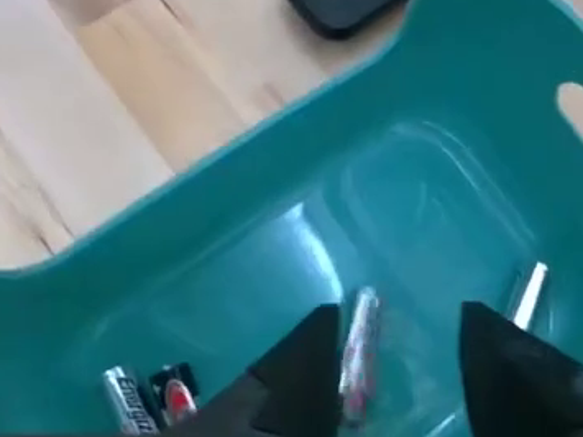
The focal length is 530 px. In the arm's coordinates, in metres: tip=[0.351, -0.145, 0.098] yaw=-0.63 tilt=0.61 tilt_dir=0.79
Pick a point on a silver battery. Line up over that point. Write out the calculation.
Silver battery: at (358, 339)
Where the gripper would land: (348, 346)
Offset right in the image ≈ 0.004 m
Offset up in the image ≈ 0.003 m
Image right, in the arm's axes = (cos(yaw), sin(yaw)) = (cos(-0.63), sin(-0.63)) = (0.808, -0.589)
Image up, in the arm's axes = (-sin(yaw), cos(yaw)) = (0.589, 0.808)
Move = offset right * image right + offset up * image up = 0.004 * (0.808, -0.589) + 0.003 * (0.589, 0.808) = (0.005, 0.000) m
New position = tip + move = (0.351, -0.145) + (0.005, 0.000) = (0.356, -0.145) m
Distance to move = sqrt(0.005^2 + 0.000^2) = 0.005 m
Lined up to begin with (within 0.02 m)? 0.005 < 0.02, so yes
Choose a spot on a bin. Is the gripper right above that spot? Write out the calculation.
Bin: at (10, 326)
Where the gripper would land: (348, 346)
Offset right in the image ≈ -0.102 m
Offset up in the image ≈ 0.002 m
Image right, in the arm's axes = (cos(yaw), sin(yaw)) = (cos(-0.63), sin(-0.63)) = (0.808, -0.589)
Image up, in the arm's axes = (-sin(yaw), cos(yaw)) = (0.589, 0.808)
Move = offset right * image right + offset up * image up = -0.102 * (0.808, -0.589) + 0.002 * (0.589, 0.808) = (-0.081, 0.062) m
New position = tip + move = (0.351, -0.145) + (-0.081, 0.062) = (0.270, -0.083) m
Distance to move = sqrt((-0.081)^2 + 0.062^2) = 0.102 m
Lined up (within 0.02 m)? 0.102 >= 0.02, so no
